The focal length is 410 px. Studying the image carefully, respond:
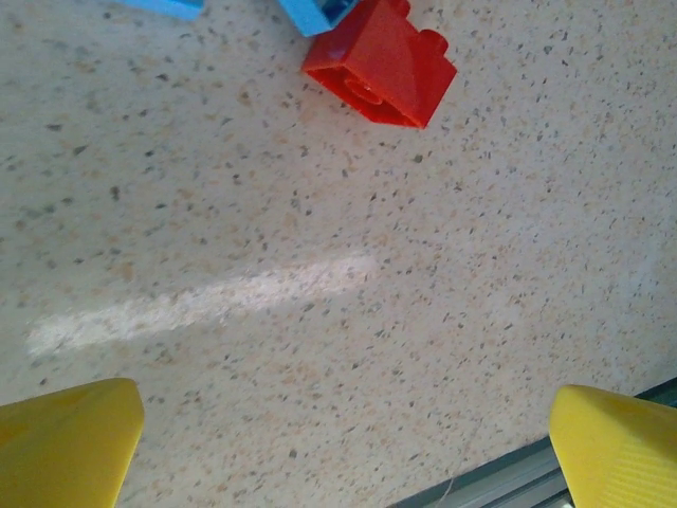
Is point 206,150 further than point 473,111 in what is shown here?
No

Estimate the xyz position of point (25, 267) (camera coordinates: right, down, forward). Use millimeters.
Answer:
(-89, 4, 116)

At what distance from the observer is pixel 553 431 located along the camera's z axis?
91mm

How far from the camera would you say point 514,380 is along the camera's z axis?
0.767 ft

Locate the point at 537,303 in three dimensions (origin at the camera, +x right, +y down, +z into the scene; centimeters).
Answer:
(10.6, 2.6, 21.8)

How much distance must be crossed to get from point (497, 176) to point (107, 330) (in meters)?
0.16

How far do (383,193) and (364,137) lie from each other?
0.074 feet

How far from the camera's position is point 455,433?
228mm

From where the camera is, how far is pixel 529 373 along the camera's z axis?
23.7cm

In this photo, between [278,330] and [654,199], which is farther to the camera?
[654,199]

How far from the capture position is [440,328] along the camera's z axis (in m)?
0.19

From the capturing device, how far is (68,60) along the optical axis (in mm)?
104

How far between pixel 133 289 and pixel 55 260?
0.075 ft

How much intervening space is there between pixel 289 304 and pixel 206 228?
4.3 centimetres

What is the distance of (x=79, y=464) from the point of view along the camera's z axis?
0.07m

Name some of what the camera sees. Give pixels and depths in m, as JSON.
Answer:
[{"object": "loose red brick", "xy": [380, 62], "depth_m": 0.106}, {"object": "speckled matte tabletop", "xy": [317, 318], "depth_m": 0.163}]

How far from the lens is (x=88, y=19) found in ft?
0.34
